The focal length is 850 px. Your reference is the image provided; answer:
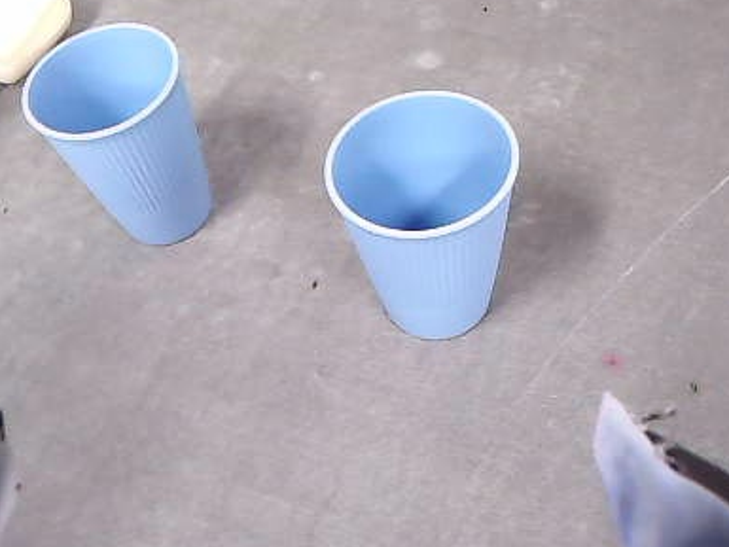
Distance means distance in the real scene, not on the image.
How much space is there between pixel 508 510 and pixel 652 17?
0.33 m

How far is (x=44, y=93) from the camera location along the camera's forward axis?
43.8 cm

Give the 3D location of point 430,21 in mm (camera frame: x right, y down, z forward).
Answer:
(44, -167, 571)

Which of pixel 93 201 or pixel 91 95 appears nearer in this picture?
pixel 91 95

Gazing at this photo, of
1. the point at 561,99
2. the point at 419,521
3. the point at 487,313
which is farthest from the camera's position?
the point at 561,99

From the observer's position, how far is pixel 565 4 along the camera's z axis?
1.835 feet

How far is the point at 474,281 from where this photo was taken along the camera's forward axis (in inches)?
15.48

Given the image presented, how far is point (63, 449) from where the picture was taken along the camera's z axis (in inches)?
17.00

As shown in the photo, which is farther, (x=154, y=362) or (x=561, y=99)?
(x=561, y=99)

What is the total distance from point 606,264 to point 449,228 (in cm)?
14.0

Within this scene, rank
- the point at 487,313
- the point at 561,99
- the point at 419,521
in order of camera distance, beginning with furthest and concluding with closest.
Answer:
the point at 561,99, the point at 487,313, the point at 419,521

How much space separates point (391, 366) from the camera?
17.07 inches

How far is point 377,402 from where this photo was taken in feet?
1.39

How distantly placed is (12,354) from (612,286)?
0.33 metres

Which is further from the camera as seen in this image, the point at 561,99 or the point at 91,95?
the point at 561,99

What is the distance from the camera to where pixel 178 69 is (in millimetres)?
422

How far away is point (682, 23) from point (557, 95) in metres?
0.09

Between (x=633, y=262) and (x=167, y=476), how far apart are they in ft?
0.85

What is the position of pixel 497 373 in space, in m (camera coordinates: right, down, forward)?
(0.065, 0.049, 0.424)

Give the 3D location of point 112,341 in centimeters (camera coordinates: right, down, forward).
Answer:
(-13.9, 3.8, 46.6)

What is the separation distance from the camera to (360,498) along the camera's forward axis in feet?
1.30

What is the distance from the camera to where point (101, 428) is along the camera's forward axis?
1.429 ft

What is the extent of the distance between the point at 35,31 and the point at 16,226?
0.15m
